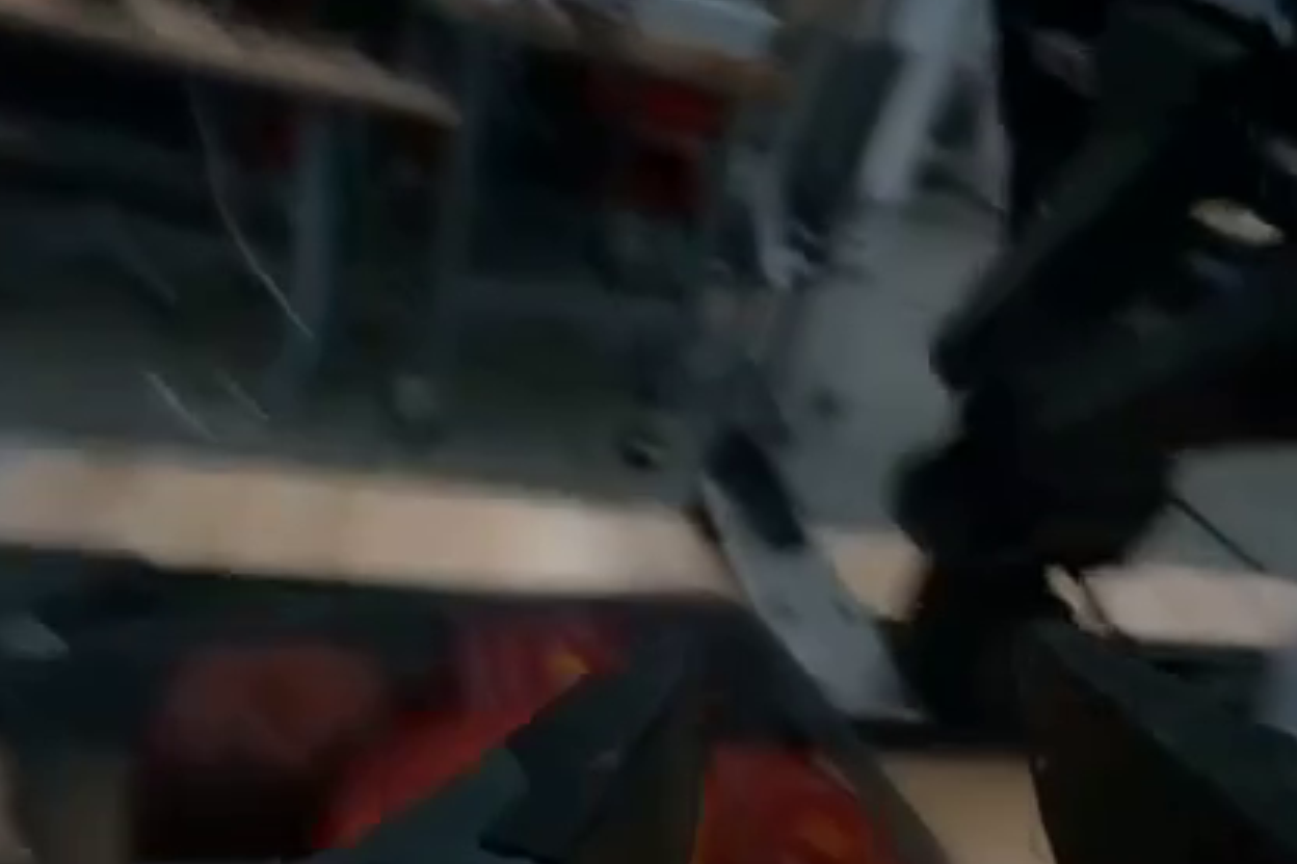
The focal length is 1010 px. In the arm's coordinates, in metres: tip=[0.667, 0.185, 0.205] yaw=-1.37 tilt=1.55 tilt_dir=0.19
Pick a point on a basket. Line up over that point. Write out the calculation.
Basket: at (250, 718)
Going straight down, the gripper lands: below the picture
Gap right in the picture: about -0.109 m
Gap up in the picture: about 0.087 m
Picture right, in the arm's axes = (cos(yaw), sin(yaw)) = (cos(-1.37), sin(-1.37)) = (0.199, -0.980)
Picture up, in the arm's axes = (-sin(yaw), cos(yaw)) = (0.980, 0.199)
Move = gap right * picture right + gap up * picture up = -0.109 * (0.199, -0.980) + 0.087 * (0.980, 0.199) = (0.064, 0.124) m
New position = tip + move = (0.667, 0.185) + (0.064, 0.124) = (0.731, 0.309) m
Distance to move = sqrt(0.064^2 + 0.124^2) = 0.140 m
Already lined up (within 0.02 m)? 0.140 >= 0.02, so no
